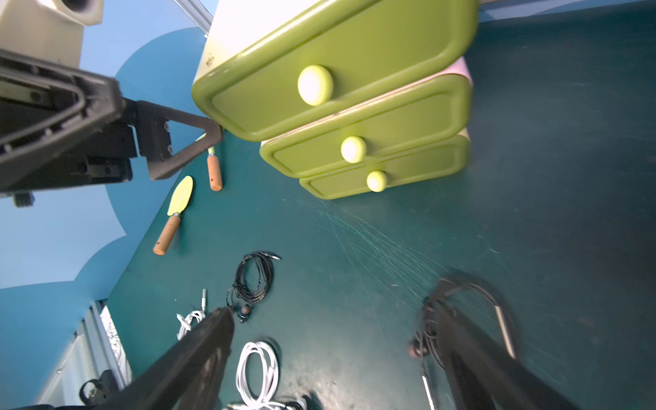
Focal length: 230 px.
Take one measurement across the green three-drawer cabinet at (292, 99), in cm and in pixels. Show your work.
True size ~ 21.3 cm
Endpoints: (193, 99), (470, 99)
Size in the image = 470 - 193 = 277 px
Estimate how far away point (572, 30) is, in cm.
27.7
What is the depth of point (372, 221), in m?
0.307
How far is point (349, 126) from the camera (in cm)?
20.3
